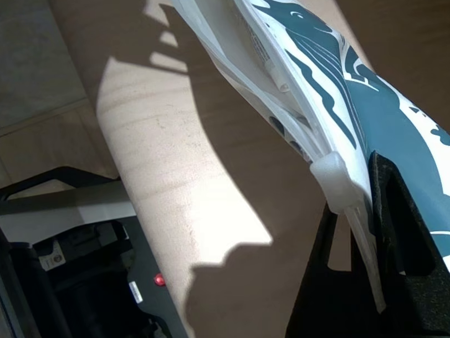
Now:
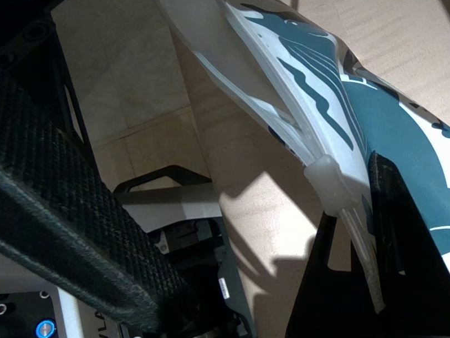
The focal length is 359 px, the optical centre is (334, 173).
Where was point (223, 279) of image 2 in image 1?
[133, 283]
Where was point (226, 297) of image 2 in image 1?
[139, 301]
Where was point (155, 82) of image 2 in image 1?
[29, 76]
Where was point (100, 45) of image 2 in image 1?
out of view
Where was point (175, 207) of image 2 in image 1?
[69, 212]
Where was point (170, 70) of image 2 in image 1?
[49, 62]
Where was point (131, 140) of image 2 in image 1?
[3, 142]
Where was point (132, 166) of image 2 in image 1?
[7, 173]
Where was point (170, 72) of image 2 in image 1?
[48, 64]
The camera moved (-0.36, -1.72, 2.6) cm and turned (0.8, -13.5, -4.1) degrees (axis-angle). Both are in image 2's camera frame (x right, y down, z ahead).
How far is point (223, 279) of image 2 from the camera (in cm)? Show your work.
Same point in image 1: (133, 283)
Lens distortion: small
With the camera's turn undone = (133, 283) rotated by (-0.8, 13.5, 4.1) degrees = (226, 267)
Disparity in y = 267 − 279 = -12 px
Pixels from centre = 267 − 173 = 94 px
Depth = (focal length × move down − pixels from centre × move ahead) / disparity = (359 × (-1.72) − 94 × 2.6) / (-12) = (-617.48 − 244.4) / (-12) = -861.88 / (-12) = 71.8 cm
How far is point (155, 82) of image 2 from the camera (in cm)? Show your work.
Same point in image 1: (29, 76)
Lens distortion: small
With the camera's turn undone = (29, 76) rotated by (-0.8, 13.5, 4.1) degrees = (159, 79)
Disparity in x = 159 − 155 = 4 px, too small to triangulate
Depth ≈ 111.5 cm
